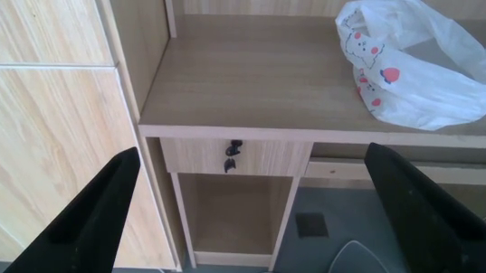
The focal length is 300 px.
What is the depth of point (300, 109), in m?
0.549
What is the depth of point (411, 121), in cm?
51.0
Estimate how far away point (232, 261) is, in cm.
100.2
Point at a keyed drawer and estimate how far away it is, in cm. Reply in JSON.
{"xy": [272, 158], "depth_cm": 58.7}
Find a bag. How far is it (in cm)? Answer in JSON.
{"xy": [427, 78], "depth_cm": 47.3}
